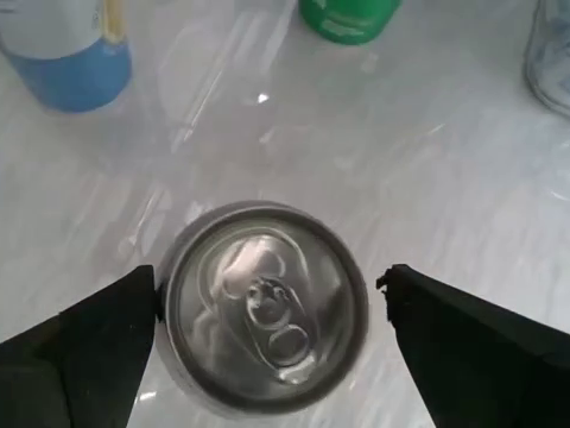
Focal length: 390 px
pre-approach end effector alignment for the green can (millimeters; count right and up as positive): (+58, +84)
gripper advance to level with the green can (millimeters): 173
